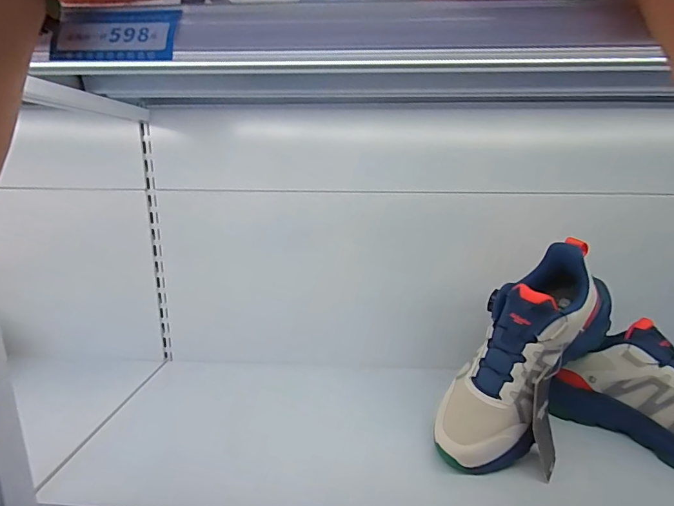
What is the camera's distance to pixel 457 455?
1.314ft

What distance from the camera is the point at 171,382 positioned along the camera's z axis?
2.120ft

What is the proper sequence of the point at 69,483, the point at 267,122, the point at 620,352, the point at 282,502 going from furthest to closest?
1. the point at 267,122
2. the point at 282,502
3. the point at 69,483
4. the point at 620,352

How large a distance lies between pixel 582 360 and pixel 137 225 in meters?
0.625

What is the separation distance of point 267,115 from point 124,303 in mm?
521

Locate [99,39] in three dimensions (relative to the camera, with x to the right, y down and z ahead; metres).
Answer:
(-0.140, -0.125, 0.243)

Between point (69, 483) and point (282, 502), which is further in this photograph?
point (282, 502)

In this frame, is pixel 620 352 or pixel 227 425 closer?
pixel 620 352

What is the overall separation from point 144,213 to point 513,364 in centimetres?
53.0

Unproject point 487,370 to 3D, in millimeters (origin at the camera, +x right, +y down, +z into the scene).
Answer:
(160, 125, 425)

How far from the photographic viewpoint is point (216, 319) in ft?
2.195

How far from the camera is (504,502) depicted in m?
0.535

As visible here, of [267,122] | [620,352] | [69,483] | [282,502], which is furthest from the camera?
[267,122]

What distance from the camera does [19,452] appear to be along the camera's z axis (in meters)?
0.339

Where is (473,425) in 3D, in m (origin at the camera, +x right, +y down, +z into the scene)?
(0.140, 0.178, 0.406)

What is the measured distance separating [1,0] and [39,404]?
24.15 inches

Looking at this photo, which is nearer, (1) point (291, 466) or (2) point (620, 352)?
(2) point (620, 352)

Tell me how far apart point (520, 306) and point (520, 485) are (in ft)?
0.995

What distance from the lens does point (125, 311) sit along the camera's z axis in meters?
0.624

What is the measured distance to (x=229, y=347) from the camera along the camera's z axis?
2.228ft

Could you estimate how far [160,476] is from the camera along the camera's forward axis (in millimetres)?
633

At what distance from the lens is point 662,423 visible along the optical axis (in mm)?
421

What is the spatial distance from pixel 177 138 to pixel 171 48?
2.298ft
